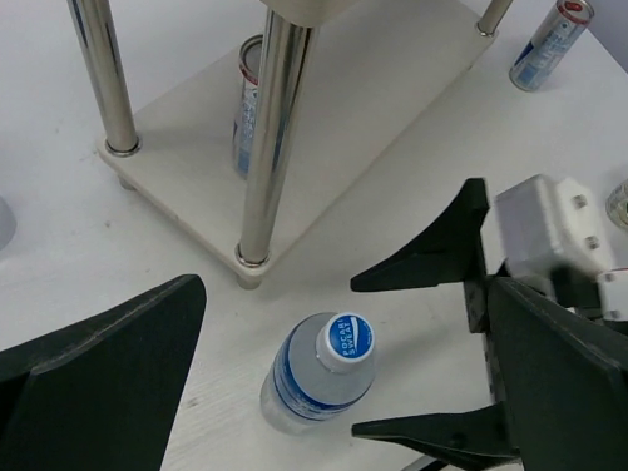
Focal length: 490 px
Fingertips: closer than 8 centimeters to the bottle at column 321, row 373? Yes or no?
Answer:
no
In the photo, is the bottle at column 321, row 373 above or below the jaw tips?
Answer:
below
